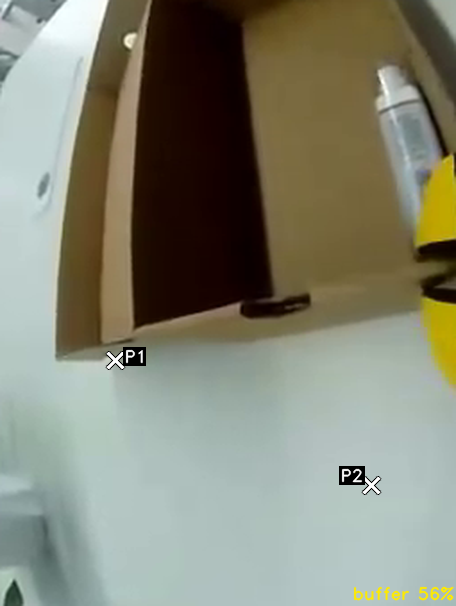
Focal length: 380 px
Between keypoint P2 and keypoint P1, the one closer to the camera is keypoint P2.
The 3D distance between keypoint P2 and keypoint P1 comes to 23.5 cm.
